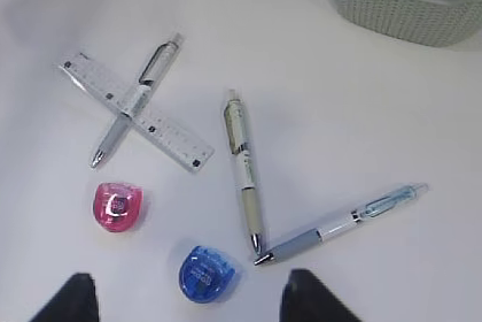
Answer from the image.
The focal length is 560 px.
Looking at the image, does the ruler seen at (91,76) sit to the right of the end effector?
No
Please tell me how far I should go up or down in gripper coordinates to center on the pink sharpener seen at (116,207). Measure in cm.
14.6 cm down
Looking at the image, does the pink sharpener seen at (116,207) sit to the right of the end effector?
No
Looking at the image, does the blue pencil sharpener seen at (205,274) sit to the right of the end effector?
Yes
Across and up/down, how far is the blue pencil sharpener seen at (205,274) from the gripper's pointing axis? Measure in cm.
1.9 cm right and 17.9 cm down
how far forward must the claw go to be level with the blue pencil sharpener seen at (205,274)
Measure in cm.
26.0 cm
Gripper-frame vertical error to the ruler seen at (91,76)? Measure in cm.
6.3 cm down
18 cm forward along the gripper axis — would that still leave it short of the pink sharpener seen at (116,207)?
Yes
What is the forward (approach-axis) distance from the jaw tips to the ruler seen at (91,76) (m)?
0.406 m
